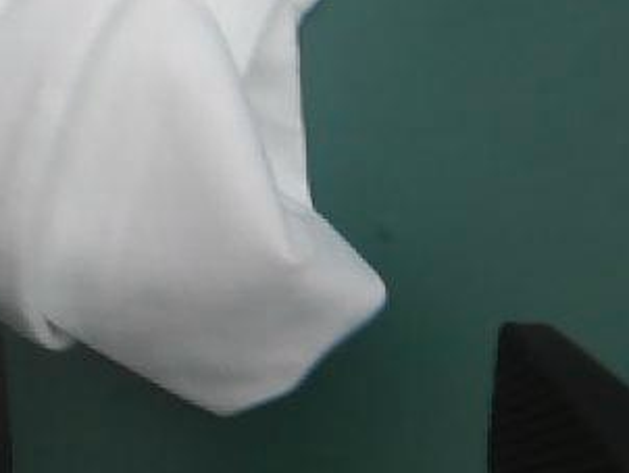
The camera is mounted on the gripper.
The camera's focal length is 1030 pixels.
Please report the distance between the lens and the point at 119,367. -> The point at 119,367 appears at a camera distance of 9.9 inches.
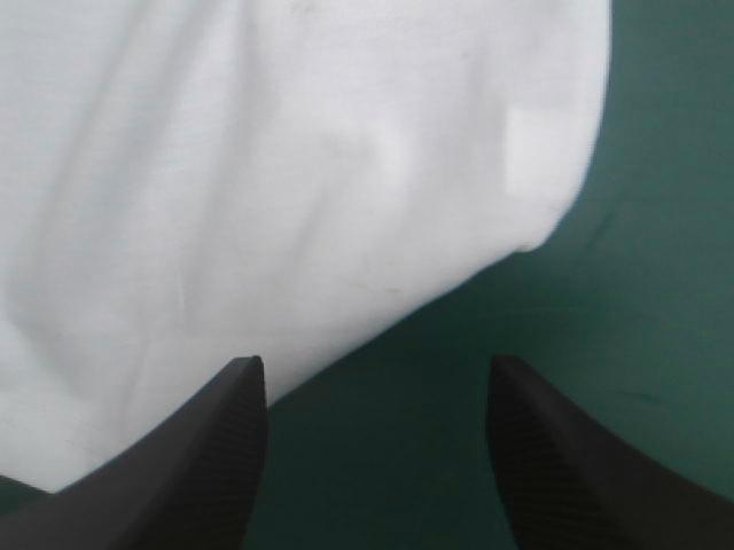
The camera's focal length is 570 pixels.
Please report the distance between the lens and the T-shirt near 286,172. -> The T-shirt near 286,172 appears at a camera distance of 6.1 inches.
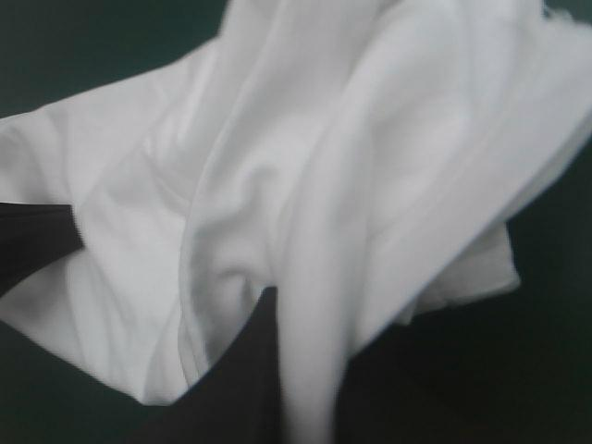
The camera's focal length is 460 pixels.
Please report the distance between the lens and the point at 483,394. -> The point at 483,394 appears at a camera distance of 5.7 inches.
